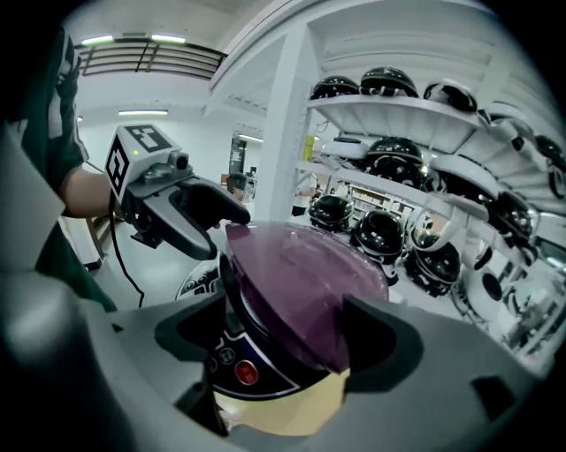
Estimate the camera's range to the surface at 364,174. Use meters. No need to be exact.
0.56 meters.
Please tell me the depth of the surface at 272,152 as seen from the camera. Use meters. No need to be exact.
0.83 meters.
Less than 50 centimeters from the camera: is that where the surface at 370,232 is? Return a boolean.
False
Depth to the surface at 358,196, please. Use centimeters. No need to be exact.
494 centimeters.
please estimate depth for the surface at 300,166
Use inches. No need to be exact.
33 inches.
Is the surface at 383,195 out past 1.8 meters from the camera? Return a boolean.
True
